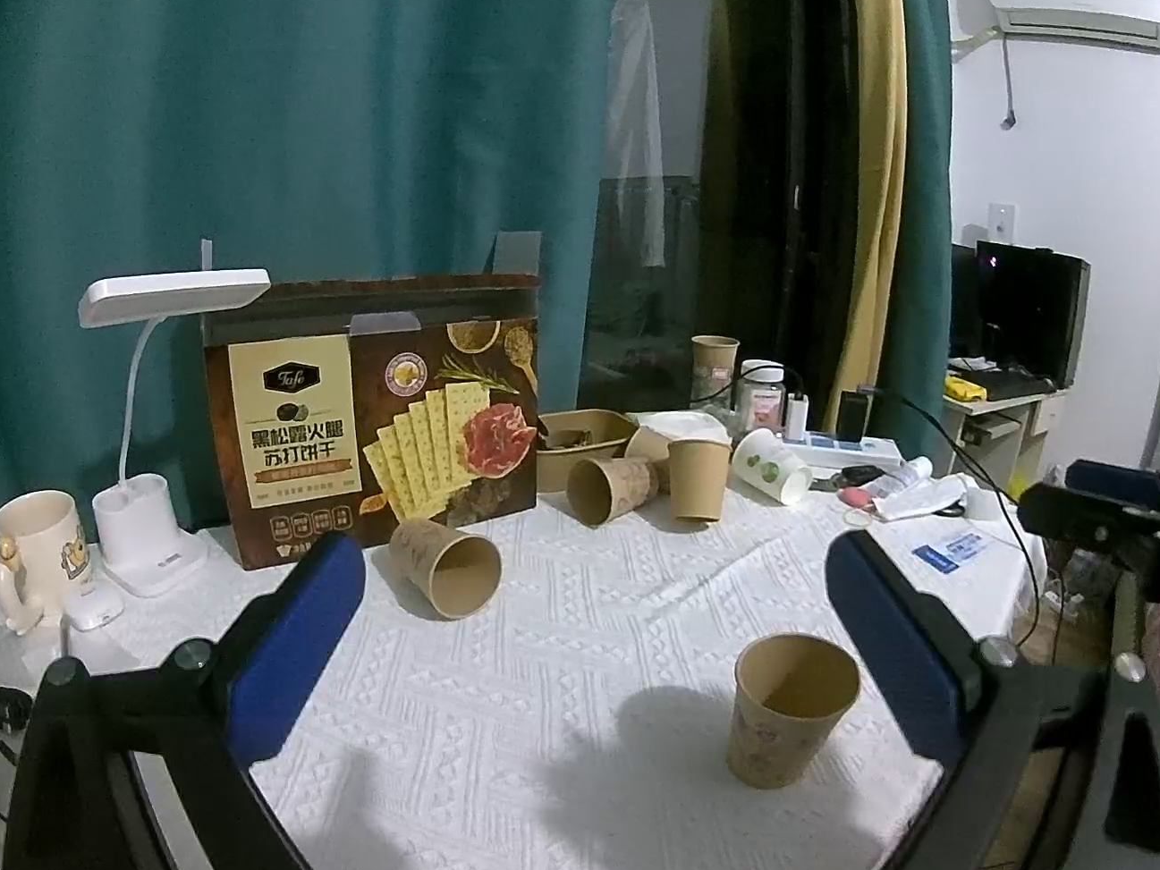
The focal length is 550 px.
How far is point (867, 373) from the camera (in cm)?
115.7
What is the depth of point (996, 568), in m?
0.455
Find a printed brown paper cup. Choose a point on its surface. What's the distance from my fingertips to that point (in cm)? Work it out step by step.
Where the fingertips would meet: pixel (591, 517), depth ≈ 13.1 cm
Printed brown paper cup: pixel (601, 489), depth ≈ 59.0 cm
Ahead = object depth - fingertip depth = 59.0 - 13.1 = 45.9 cm
Right of the fingertips ≈ 1.1 cm
Down from the fingertips ≈ 9.0 cm
Total distance = sqrt(ahead^2 + right^2 + down^2) = sqrt(45.9^2 + 1.1^2 + 9.0^2) = 46.8 cm
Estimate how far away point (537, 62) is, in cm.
55.5
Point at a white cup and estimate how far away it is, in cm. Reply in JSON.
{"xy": [766, 465], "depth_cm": 63.0}
